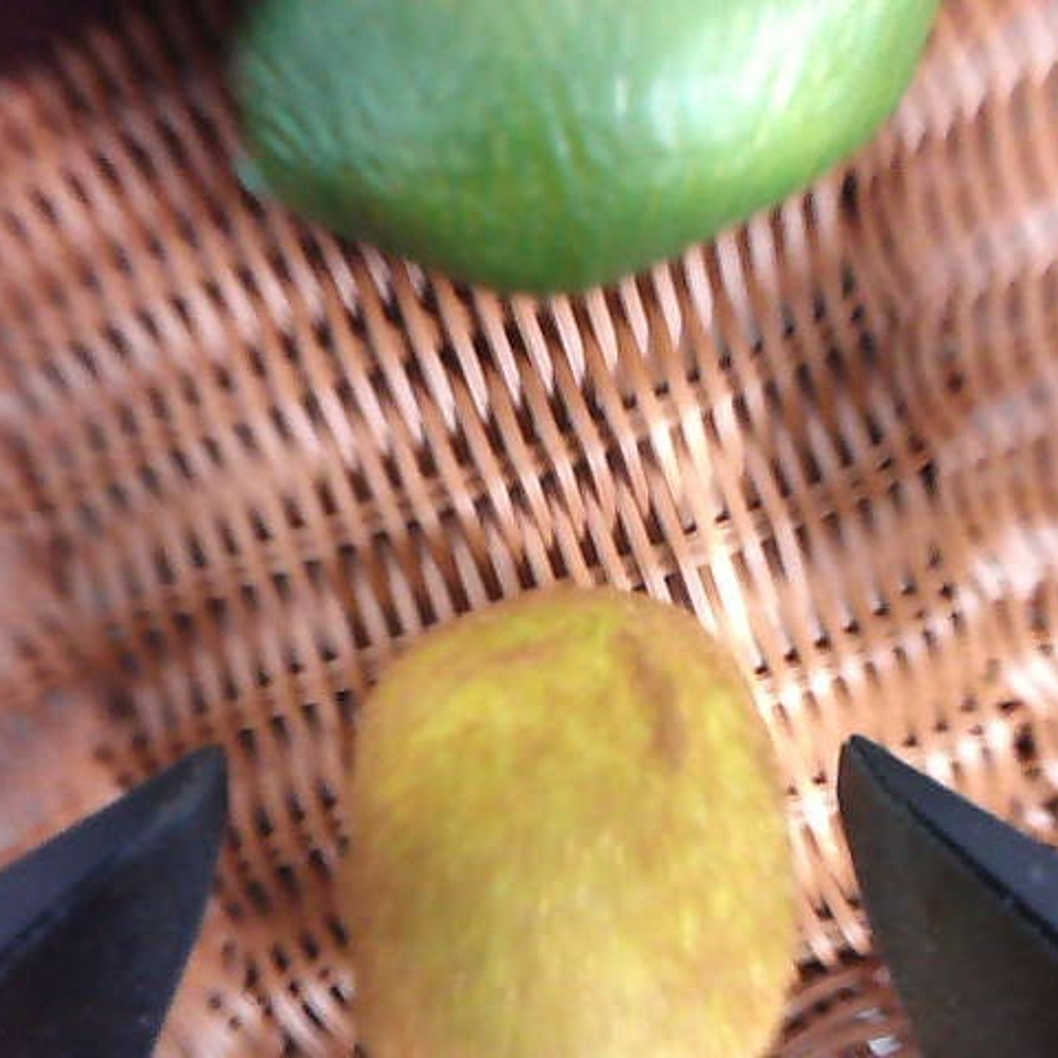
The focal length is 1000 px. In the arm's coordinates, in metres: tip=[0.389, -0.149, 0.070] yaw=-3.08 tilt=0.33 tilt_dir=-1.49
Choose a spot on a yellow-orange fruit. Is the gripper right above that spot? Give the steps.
Yellow-orange fruit: pixel (565, 827)
Spot straight below the gripper: (544, 770)
Error right in the picture ≈ 0.002 m
Error up in the picture ≈ -0.001 m
Picture right, in the arm's axes = (cos(yaw), sin(yaw)) = (cos(-3.08), sin(-3.08)) = (-0.998, -0.062)
Picture up, in the arm's axes = (-sin(yaw), cos(yaw)) = (0.062, -0.998)
Move = error right × picture right + error up × picture up = 0.002 × (-0.998, -0.062) + (-0.001) × (0.062, -0.998) = (-0.002, 0.001) m
New position = tip + move = (0.389, -0.149) + (-0.002, 0.001) = (0.387, -0.148) m
Length of the move = √((-0.002)² + 0.001²) = 0.002 m
Lined up (within 0.02 m)? 0.002 < 0.02, so yes
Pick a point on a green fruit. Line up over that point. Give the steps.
Green fruit: pixel (576, 122)
Spot straight below the gripper: (544, 770)
Error right in the picture ≈ 0.003 m
Error up in the picture ≈ 0.072 m
Picture right, in the arm's axes = (cos(yaw), sin(yaw)) = (cos(-3.08), sin(-3.08)) = (-0.998, -0.062)
Picture up, in the arm's axes = (-sin(yaw), cos(yaw)) = (0.062, -0.998)
Move = error right × picture right + error up × picture up = 0.003 × (-0.998, -0.062) + 0.072 × (0.062, -0.998) = (0.001, -0.072) m
New position = tip + move = (0.389, -0.149) + (0.001, -0.072) = (0.390, -0.221) m
Length of the move = √(0.001² + (-0.072)²) = 0.072 m
Lined up to begin with (within 0.02 m)? 0.072 ≥ 0.02, so no
